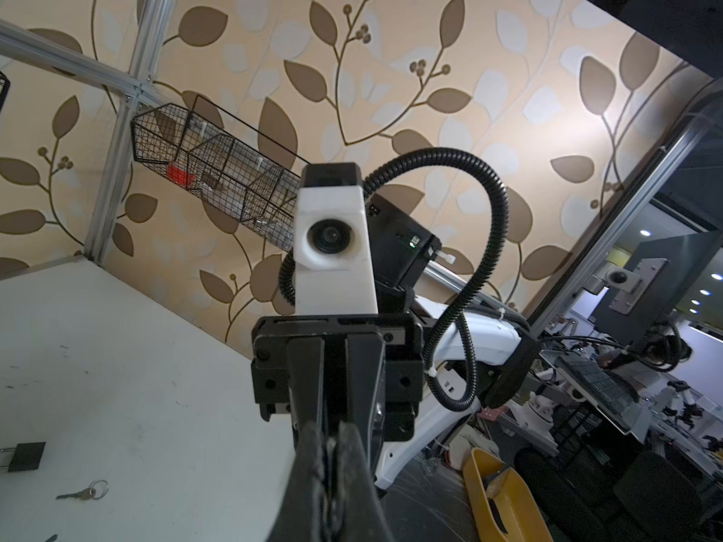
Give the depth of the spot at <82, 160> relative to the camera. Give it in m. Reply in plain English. The spot at <82, 160> has a depth from the camera of 0.607m.
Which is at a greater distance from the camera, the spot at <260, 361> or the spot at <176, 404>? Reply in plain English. Between the spot at <260, 361> and the spot at <176, 404>, the greater distance from the camera belongs to the spot at <176, 404>.
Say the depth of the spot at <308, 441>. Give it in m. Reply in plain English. The camera sees the spot at <308, 441> at a depth of 0.082m.
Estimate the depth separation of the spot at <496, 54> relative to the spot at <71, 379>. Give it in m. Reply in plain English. Depth-wise, the spot at <496, 54> exceeds the spot at <71, 379> by 0.154m.
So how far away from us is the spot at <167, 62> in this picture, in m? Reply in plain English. By my estimate, the spot at <167, 62> is 0.640m from the camera.
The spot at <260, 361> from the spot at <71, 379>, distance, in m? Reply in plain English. The distance separating the spot at <260, 361> and the spot at <71, 379> is roughly 0.526m.
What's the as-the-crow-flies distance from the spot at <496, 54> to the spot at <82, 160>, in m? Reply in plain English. The direct distance between the spot at <496, 54> and the spot at <82, 160> works out to 0.888m.
